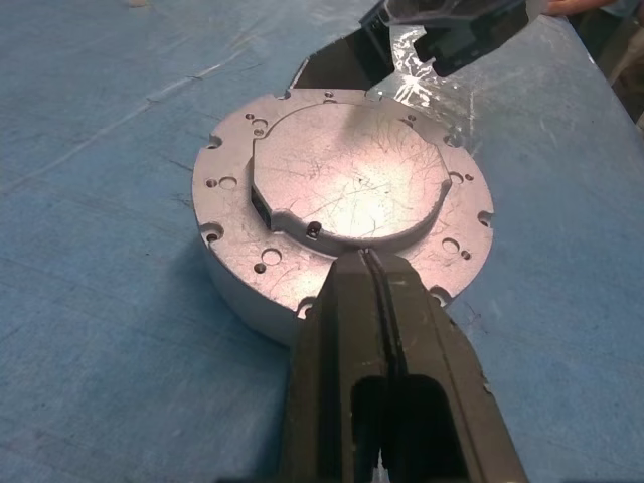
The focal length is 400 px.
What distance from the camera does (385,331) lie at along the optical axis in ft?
0.216

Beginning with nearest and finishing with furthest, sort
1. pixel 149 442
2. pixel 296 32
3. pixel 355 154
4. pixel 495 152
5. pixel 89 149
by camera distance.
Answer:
pixel 149 442 → pixel 355 154 → pixel 89 149 → pixel 495 152 → pixel 296 32

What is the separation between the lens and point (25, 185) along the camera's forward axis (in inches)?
5.77

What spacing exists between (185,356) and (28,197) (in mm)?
90

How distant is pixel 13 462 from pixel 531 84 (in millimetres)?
370

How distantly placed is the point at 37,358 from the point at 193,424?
4.7cm

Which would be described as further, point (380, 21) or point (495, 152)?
point (495, 152)

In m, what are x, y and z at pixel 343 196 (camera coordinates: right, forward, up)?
(0.006, 0.109, 0.013)

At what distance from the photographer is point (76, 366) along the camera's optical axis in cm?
10.6

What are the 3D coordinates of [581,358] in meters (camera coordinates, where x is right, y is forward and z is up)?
(0.092, 0.140, -0.041)

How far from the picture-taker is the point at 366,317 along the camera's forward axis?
6.7cm

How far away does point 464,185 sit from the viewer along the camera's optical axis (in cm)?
12.7

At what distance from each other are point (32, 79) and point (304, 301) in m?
0.197

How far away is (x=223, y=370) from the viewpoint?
0.113 metres

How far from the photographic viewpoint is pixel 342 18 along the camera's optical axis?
33.2 cm

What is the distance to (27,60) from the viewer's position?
20.6cm

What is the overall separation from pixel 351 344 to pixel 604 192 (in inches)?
8.80

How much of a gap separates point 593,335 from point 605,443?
0.042 meters

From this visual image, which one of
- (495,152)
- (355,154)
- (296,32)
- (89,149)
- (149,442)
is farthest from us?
(296,32)

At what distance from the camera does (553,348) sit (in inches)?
5.55

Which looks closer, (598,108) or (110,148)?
(110,148)

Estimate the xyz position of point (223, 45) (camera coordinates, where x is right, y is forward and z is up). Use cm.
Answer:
(-6.5, 25.6, 12.9)

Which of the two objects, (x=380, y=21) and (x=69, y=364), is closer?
(x=69, y=364)
